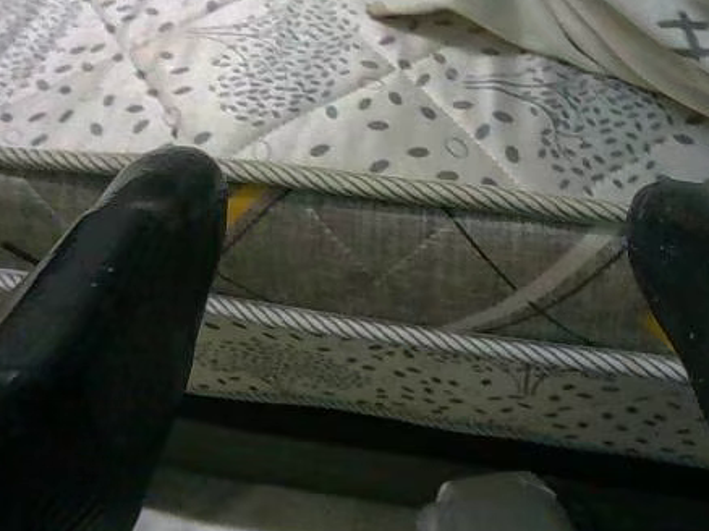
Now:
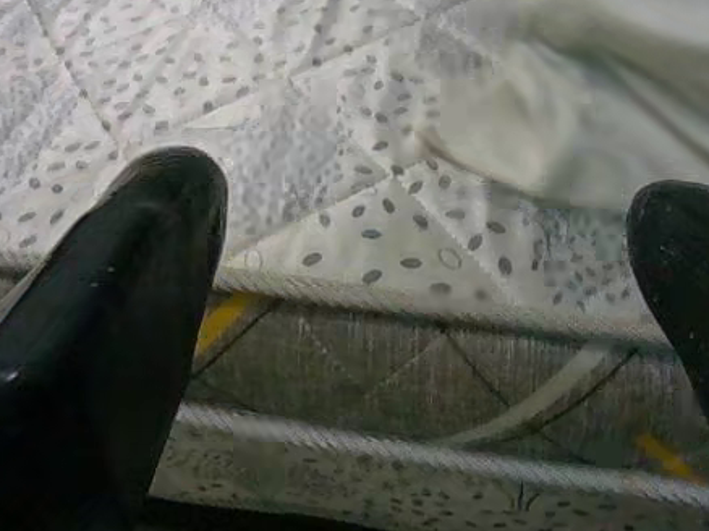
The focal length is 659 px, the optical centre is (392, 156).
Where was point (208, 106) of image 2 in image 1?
[211, 5]
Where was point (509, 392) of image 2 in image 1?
[515, 275]
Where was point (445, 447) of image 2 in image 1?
[453, 332]
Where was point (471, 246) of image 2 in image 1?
[478, 136]
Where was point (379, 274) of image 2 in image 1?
[386, 163]
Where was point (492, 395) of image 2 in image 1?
[499, 279]
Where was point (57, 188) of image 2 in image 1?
[65, 89]
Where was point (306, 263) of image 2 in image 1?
[314, 153]
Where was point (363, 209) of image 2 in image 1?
[369, 102]
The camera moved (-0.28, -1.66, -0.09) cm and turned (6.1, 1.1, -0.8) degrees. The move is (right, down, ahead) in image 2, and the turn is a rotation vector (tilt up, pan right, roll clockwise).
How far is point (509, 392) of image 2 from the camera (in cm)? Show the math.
Match in image 1: (515, 275)
Lens distortion: small
Corrected for the turn = (515, 275) rotated by (-6.1, -1.1, 0.8) degrees = (503, 350)
Parallax in y = 350 - 392 = -42 px
Pixels from centre = 350 - 156 = 194 px
Depth = (focal length · move down - pixels from centre · move ahead) / parallax = (659 · (-1.66) - 194 · (-0.09)) / (-42) = (-1093.94 - (-17.46)) / (-42) = -1076.48 / (-42) = 25.6 cm
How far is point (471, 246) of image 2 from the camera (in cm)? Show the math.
Match in image 1: (478, 136)
Lens distortion: small
Corrected for the turn = (478, 136) rotated by (-6.1, -1.1, 0.8) degrees = (465, 207)
Parallax in y = 207 - 246 = -39 px
Pixels from centre = 207 - 156 = 51 px
Depth = (focal length · move down - pixels from centre · move ahead) / parallax = (659 · (-1.66) - 51 · (-0.09)) / (-39) = (-1093.94 - (-4.59)) / (-39) = -1089.35 / (-39) = 27.9 cm
